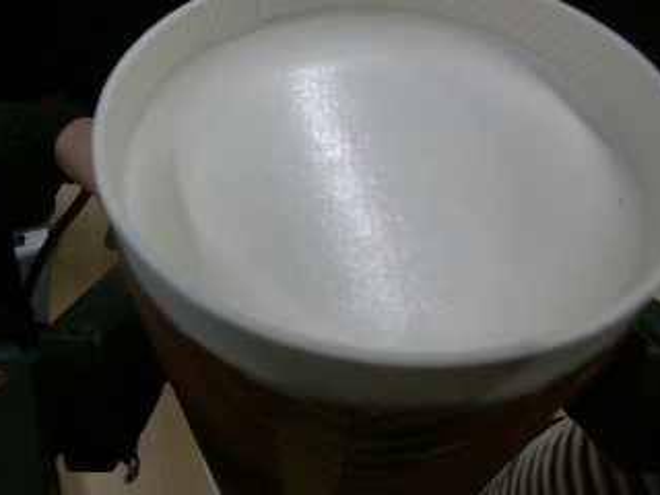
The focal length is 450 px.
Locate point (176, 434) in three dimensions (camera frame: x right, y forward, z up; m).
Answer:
(-0.128, 0.368, -0.156)

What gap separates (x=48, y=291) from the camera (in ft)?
1.52

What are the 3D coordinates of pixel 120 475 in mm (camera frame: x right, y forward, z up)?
(-165, 346, -180)

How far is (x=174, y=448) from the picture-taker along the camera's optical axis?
36.0 centimetres

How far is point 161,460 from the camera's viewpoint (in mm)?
353

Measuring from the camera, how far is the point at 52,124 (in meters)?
0.33

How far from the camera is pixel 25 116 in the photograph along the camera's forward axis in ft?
1.09

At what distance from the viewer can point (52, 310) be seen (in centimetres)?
44.1

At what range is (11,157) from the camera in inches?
13.11

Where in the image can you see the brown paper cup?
[382,207]

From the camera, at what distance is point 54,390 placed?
6.5 cm
